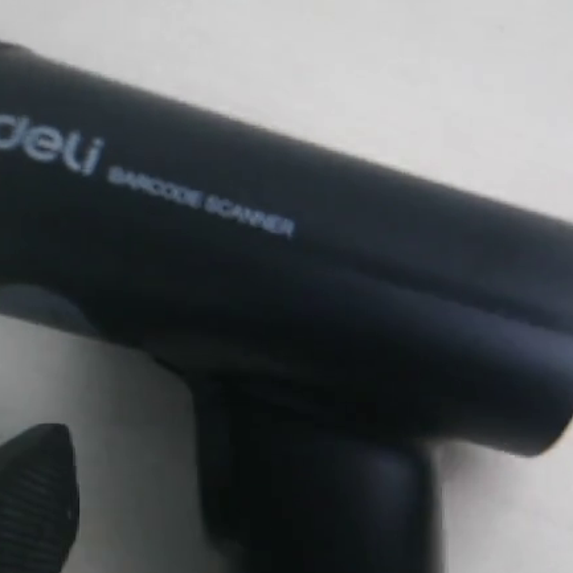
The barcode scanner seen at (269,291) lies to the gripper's left.
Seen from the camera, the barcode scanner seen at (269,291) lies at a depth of 10.0 centimeters.
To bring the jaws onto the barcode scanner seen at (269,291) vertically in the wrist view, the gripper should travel 3.8 centimeters up.
